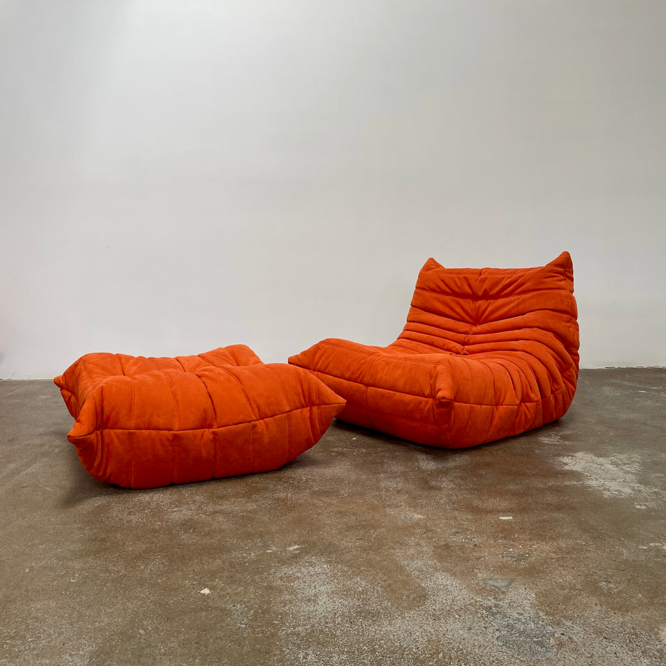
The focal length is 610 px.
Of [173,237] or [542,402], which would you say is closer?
[542,402]

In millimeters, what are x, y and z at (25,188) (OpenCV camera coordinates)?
(-1938, -913, 3855)

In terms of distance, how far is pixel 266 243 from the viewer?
401 centimetres

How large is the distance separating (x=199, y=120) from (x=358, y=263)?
1.38 m

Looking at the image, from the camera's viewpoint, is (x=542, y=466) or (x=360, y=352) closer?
(x=542, y=466)

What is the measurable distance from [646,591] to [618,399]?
6.72 feet

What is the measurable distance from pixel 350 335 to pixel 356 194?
0.93 metres

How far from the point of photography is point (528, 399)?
239 cm

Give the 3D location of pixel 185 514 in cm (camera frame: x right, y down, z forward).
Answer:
(-40, 49, 164)

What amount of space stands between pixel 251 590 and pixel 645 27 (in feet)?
14.4

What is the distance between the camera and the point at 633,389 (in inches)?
131

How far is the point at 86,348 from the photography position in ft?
12.9

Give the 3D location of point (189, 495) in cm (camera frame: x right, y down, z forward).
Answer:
(-42, 47, 178)

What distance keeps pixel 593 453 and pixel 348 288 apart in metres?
2.19

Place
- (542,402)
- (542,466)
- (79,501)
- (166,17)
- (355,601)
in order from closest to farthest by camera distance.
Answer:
(355,601)
(79,501)
(542,466)
(542,402)
(166,17)

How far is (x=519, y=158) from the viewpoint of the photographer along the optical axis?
4.05m

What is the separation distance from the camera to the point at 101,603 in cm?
120

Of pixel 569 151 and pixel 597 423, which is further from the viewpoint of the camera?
pixel 569 151

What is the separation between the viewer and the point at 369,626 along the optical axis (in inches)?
44.1

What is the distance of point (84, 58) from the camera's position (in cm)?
385

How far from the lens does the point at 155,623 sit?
1.13 m

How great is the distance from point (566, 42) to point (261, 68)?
201 centimetres

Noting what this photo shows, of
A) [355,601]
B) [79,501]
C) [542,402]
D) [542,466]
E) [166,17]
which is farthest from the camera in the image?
[166,17]
